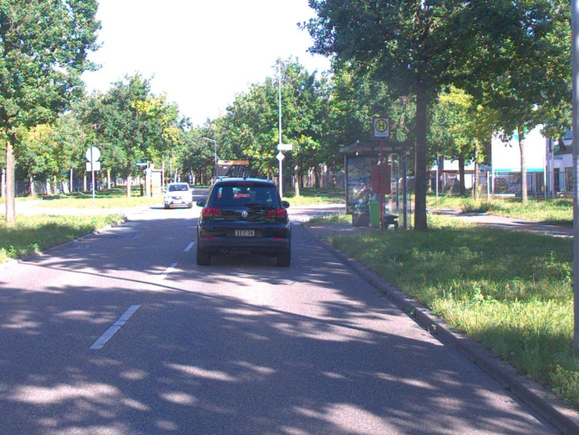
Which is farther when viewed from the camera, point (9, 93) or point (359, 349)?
point (9, 93)

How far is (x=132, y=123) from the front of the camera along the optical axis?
67506mm

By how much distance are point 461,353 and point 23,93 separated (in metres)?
22.9

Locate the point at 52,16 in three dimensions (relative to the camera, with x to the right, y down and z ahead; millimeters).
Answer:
(-7902, -6380, 27720)

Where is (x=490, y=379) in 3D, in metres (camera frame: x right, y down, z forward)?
(1.62, 1.23, 6.92)

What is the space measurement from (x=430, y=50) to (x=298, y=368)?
53.9 feet

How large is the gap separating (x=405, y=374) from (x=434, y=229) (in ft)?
52.5

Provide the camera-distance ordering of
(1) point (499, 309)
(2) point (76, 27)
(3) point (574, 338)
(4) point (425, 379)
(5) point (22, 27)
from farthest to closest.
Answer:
(2) point (76, 27), (5) point (22, 27), (1) point (499, 309), (3) point (574, 338), (4) point (425, 379)

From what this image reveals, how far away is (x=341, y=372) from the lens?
7.10 metres

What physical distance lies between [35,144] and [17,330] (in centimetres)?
6396

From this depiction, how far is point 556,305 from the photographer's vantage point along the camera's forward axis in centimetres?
941

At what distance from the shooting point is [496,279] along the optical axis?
11.7 meters

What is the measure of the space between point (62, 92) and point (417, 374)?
2378 cm

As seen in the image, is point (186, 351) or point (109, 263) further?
point (109, 263)

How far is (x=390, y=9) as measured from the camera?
816 inches

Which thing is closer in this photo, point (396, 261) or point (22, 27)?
point (396, 261)

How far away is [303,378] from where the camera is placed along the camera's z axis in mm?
6950

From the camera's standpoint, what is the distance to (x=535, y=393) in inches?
247

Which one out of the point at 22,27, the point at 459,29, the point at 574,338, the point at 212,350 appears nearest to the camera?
the point at 574,338

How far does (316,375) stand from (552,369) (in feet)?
6.10

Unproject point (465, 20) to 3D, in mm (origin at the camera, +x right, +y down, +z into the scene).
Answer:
(4105, -4374, 19707)

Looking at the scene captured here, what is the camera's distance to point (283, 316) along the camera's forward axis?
10173 mm

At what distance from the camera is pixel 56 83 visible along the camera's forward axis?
2875 cm
